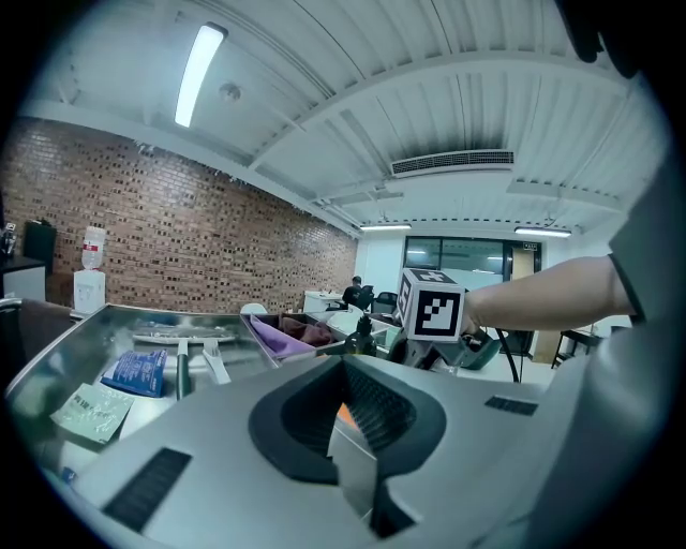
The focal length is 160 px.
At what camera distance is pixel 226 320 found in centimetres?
37.7

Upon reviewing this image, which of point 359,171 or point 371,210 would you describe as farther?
point 371,210

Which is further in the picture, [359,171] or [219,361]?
[359,171]

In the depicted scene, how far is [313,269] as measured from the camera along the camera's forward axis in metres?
4.255

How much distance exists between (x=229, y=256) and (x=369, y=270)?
382.8 centimetres

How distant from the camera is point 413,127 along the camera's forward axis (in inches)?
64.33

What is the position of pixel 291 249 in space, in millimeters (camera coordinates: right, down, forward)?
(-1294, -498, 3663)

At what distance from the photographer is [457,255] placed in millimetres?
4076

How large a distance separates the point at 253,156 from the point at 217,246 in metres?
1.848

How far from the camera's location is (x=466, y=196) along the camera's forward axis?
2.714 metres

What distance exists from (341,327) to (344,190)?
10.339ft

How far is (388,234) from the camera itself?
4849 mm

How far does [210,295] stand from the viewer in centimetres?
237.8

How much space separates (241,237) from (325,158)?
2119mm

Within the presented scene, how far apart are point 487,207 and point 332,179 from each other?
11.511 feet

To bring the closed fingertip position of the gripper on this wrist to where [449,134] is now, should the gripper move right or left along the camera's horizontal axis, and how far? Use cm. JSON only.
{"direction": "right", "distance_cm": 138.9}

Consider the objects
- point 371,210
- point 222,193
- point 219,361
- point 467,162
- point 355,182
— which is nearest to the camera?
point 219,361

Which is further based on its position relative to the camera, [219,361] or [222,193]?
[222,193]

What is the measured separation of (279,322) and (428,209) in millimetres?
4163

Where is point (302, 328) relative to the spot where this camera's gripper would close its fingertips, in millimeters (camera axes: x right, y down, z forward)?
(-136, 118, 342)

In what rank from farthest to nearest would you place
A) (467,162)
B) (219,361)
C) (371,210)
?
(371,210) > (467,162) > (219,361)

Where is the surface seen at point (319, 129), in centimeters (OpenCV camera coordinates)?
(-37.9, -203.8, 187.9)

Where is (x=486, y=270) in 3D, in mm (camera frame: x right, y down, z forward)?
(3861, 8, 3659)

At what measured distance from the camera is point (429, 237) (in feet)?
14.385

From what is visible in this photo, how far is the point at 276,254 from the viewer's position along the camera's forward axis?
132.70 inches

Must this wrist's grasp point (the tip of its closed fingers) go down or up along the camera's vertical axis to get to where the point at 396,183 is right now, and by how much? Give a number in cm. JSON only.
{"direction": "up", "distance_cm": 151.2}

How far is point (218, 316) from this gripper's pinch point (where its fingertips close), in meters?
0.444
